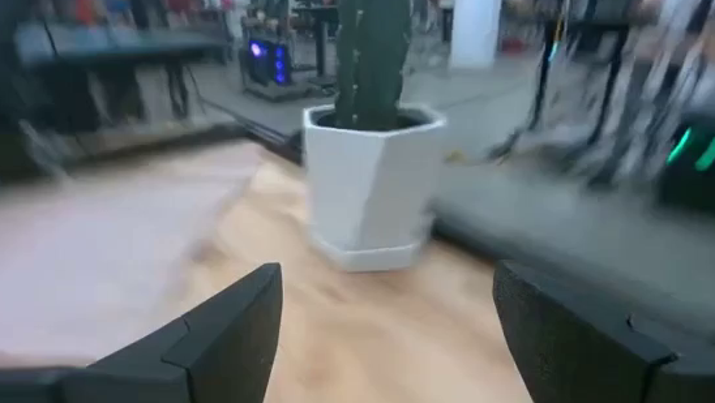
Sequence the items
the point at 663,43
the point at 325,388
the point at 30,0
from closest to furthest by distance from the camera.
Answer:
the point at 325,388, the point at 30,0, the point at 663,43

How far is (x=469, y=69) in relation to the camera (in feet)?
18.246

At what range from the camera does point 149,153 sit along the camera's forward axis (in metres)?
0.726

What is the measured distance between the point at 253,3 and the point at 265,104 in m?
1.155

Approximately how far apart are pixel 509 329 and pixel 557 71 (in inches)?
147.26

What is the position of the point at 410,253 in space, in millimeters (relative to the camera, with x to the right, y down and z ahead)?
(52, 51, 417)

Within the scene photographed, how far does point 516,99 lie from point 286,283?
4.735m

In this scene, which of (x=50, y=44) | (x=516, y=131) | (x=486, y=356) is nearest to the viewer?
(x=486, y=356)

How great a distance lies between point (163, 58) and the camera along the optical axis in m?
1.088

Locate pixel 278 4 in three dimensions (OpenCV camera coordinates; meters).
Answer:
(-0.869, -2.165, 4.654)

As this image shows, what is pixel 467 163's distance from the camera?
3.083m

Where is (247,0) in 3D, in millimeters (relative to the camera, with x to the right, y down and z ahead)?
(-1220, -2220, 4668)

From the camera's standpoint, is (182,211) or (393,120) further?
(182,211)

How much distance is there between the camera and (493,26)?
5.182 meters

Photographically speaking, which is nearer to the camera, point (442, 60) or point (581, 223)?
point (581, 223)

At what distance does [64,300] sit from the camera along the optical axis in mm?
373

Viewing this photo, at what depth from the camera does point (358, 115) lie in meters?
0.392

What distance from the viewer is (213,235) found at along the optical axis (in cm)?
47.9

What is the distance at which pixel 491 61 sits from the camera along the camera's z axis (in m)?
5.463

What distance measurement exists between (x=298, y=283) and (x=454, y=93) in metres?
4.988

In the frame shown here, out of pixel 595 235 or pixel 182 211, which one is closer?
pixel 182 211

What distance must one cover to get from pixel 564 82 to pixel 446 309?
3.513 m

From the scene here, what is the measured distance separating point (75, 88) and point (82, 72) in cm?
3.8
